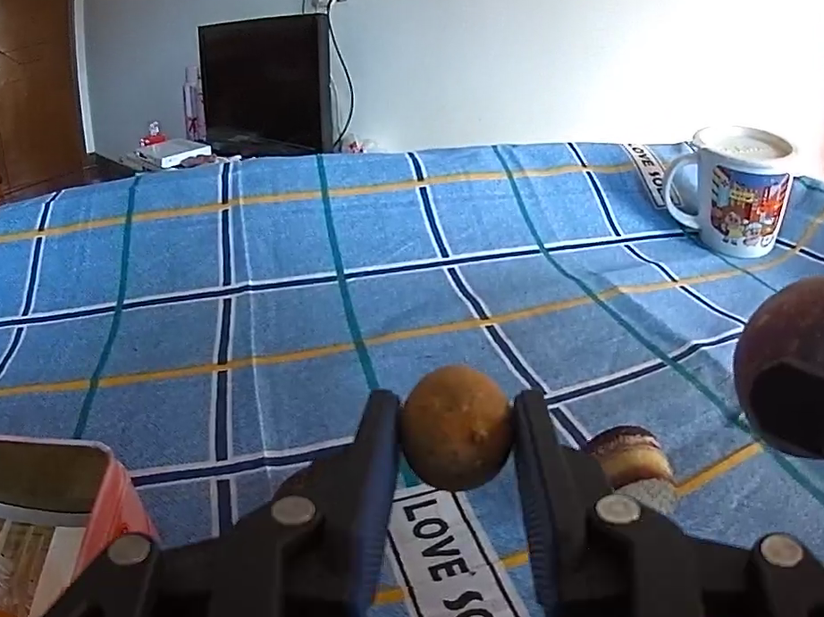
> Which way should a virtual pan shift the view, right or left, so that the brown-and-white round snack drifts toward the centre?
right
> If a cursor moved straight across the picture from right to left, would it pass the small tan-brown round fruit seen at (458, 440) before the brown-and-white round snack?
no
> If the arm swaps the places of the small tan-brown round fruit seen at (458, 440) and the printed mug, which way does the small tan-brown round fruit seen at (458, 440) travel in the image, right or left?
right
> If the arm drove the camera straight at either of the printed mug or the small tan-brown round fruit seen at (458, 440) at the same speed, which would leave more time to stop before impact?
the printed mug
> Is the printed mug lost if only the right half of the frame is kept?
no
